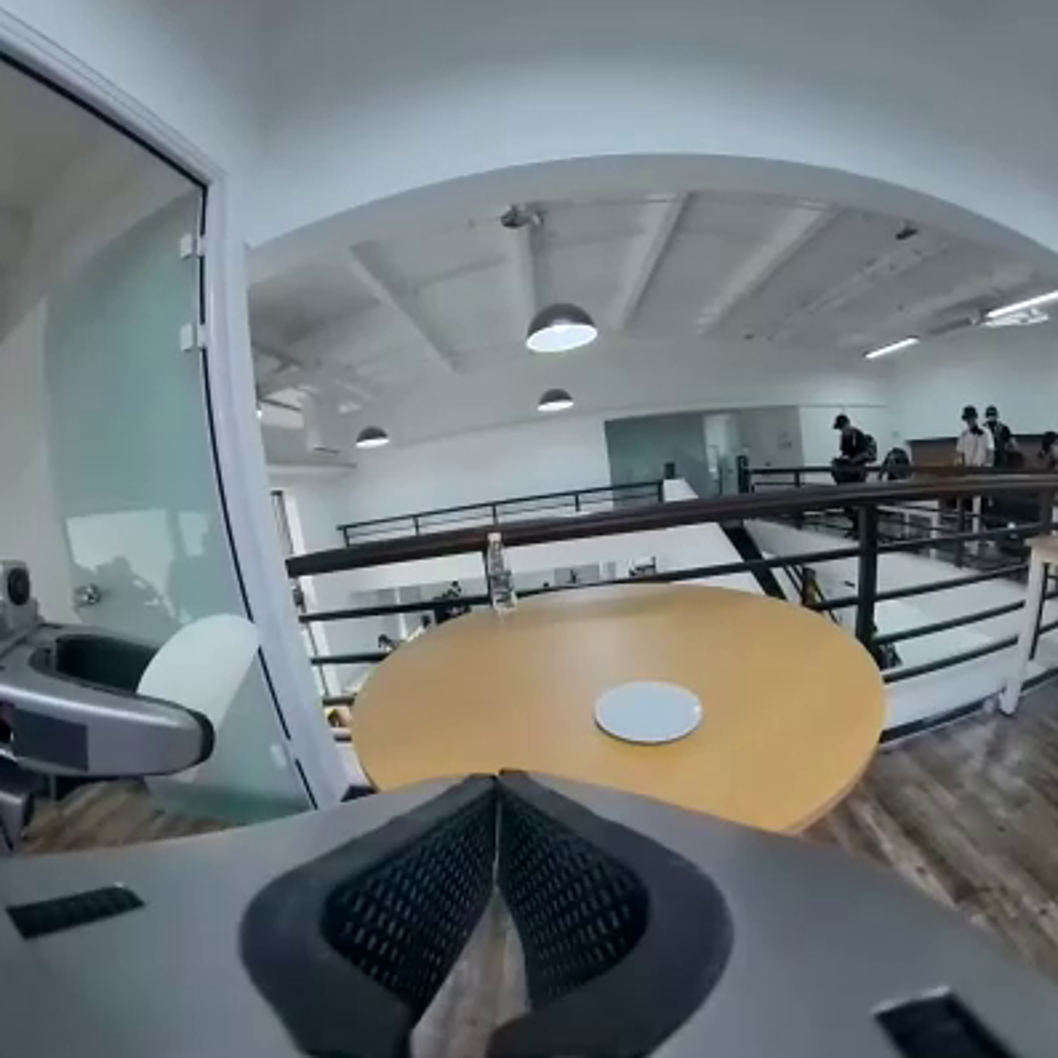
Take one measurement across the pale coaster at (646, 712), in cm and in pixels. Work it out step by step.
Physical size ≈ 15.2 cm
Edge pixels: (595, 714), (702, 714)
Size in the image = 702 − 595 = 107 px
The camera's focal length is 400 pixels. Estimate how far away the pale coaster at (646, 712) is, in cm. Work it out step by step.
Distance = focal length × physical size ÷ size in the image = 400 × 15.2 ÷ 107 = 56.8 cm
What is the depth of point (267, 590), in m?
1.152
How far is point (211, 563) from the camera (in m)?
1.090
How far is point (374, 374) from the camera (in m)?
5.947
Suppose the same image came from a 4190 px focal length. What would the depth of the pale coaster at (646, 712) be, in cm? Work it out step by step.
Distance = focal length × physical size ÷ size in the image = 4190 × 15.2 ÷ 107 = 595.2 cm
